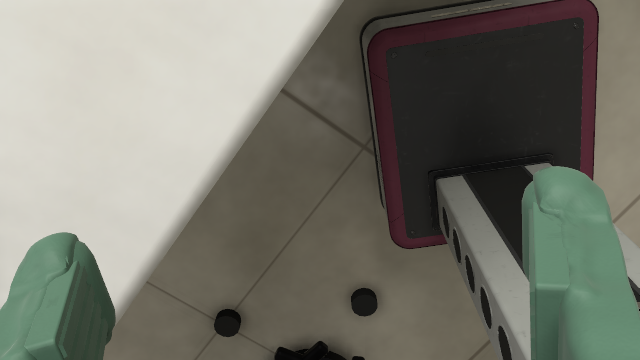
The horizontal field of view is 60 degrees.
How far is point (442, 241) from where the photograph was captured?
3.475ft

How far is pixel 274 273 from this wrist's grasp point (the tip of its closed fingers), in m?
1.253

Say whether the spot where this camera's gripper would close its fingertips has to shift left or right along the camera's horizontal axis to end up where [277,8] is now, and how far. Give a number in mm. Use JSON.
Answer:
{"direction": "left", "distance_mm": 27}

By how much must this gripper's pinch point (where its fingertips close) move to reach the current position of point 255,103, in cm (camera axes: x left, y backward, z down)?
(4.6, -28.2, -7.5)

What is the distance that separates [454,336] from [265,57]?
4.002ft

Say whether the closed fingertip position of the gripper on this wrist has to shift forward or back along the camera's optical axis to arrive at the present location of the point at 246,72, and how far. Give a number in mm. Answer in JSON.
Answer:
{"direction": "forward", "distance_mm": 272}

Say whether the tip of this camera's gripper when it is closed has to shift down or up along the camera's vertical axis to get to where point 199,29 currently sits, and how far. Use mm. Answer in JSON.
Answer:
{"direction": "up", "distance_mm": 125}

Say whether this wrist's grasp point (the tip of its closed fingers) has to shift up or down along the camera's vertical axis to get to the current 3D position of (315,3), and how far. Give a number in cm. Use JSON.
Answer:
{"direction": "up", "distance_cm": 14.2}

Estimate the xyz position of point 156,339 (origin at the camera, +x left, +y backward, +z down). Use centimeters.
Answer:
(43.0, -144.2, 41.9)

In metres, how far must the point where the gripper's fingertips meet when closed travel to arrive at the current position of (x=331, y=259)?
1.228

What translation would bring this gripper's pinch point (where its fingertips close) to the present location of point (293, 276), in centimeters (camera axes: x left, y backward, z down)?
(6.3, -123.4, 22.3)

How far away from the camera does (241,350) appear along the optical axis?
1458 millimetres

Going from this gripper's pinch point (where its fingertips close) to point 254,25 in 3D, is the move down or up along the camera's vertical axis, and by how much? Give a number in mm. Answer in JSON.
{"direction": "up", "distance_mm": 128}

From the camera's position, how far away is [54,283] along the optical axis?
0.389ft

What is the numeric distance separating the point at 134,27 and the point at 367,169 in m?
0.900

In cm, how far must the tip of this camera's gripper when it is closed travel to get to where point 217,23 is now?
29.7

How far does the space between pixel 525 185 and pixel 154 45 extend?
69.1 centimetres

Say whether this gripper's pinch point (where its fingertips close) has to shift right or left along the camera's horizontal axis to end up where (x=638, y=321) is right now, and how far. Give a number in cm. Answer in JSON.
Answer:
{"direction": "right", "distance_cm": 5.1}

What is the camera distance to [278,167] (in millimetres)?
1254

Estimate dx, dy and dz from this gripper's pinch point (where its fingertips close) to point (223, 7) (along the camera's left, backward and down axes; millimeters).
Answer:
(65, -254, -139)
